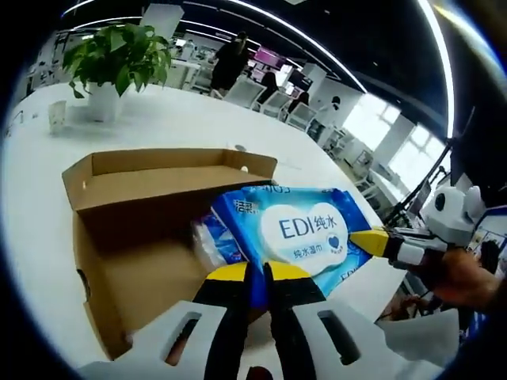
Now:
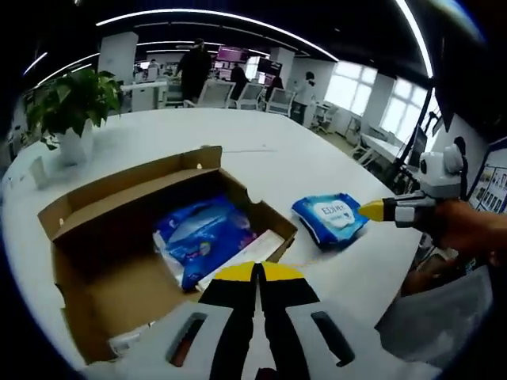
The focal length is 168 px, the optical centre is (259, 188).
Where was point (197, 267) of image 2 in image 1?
hidden
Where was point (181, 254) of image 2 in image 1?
[229, 252]
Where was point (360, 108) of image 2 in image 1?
[373, 143]
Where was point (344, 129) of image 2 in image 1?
[353, 159]
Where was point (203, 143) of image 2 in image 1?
[236, 143]
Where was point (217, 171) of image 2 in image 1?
[269, 181]
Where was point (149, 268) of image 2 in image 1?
[181, 258]
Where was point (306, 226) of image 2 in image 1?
hidden
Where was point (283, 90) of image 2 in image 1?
[308, 107]
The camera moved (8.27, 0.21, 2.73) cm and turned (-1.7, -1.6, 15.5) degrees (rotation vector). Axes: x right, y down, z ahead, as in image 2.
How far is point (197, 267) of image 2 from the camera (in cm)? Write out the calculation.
Match in image 1: hidden, so can't triangulate
Depth by eye ≈ 17.5 cm
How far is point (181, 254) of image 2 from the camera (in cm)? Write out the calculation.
Match in image 1: (229, 252)
Lens distortion: too large to triangulate
Depth by eye ≈ 17.5 cm
